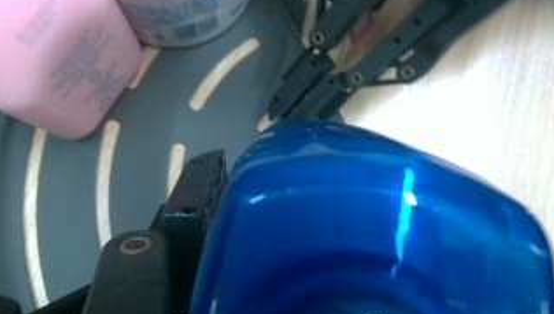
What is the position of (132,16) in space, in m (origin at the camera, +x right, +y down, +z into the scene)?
(-0.072, -0.070, 0.188)

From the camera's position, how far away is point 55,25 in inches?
5.42

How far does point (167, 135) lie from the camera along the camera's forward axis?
0.21m

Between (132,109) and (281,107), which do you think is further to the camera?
(132,109)

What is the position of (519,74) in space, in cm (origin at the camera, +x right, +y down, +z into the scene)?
(14.4, -4.9, 23.4)

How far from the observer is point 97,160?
209mm

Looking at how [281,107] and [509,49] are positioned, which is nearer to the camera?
[281,107]

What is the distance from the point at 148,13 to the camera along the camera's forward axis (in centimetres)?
18.3

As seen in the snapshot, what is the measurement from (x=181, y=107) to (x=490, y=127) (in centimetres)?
17.8

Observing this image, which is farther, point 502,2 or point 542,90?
point 542,90

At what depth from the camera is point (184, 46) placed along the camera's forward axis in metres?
0.22

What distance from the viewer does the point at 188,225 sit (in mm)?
80

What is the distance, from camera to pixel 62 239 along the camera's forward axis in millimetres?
200

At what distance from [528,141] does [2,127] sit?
301mm

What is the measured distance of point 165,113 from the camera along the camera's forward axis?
0.22 metres

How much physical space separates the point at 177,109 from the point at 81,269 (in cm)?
10.2

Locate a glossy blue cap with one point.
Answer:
[376,256]

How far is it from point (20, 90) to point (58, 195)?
0.08 meters
